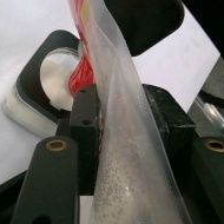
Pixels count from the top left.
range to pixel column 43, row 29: 29.8 centimetres
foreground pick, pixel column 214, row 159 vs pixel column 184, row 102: pixel column 214, row 159
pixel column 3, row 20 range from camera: 27.3 centimetres
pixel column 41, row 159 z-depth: 6.9 centimetres
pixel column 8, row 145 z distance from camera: 25.3 centimetres
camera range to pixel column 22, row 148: 26.1 centimetres
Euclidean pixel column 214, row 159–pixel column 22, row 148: 22.5 centimetres
